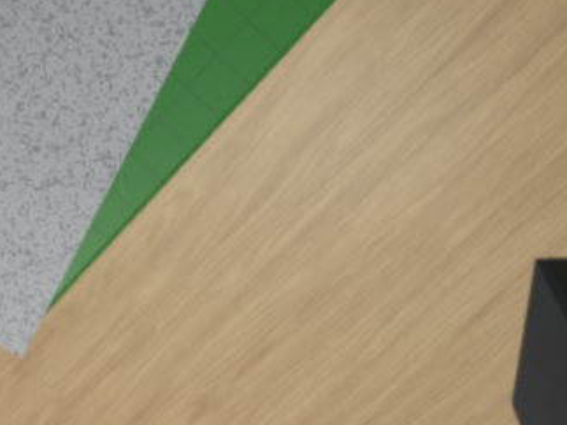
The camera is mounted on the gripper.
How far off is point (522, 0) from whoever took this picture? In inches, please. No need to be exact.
46 in
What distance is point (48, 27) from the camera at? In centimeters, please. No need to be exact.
31 cm
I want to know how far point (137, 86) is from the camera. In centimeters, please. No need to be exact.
32 cm
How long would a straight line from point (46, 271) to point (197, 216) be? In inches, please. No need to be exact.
39 in
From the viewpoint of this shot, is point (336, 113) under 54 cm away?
No
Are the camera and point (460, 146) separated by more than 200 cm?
No
